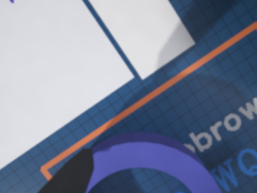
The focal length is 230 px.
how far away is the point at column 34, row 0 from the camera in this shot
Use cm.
14.9cm
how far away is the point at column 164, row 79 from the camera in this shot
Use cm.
14.8cm
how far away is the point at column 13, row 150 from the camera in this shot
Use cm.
15.9cm
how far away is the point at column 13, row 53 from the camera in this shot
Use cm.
15.3cm
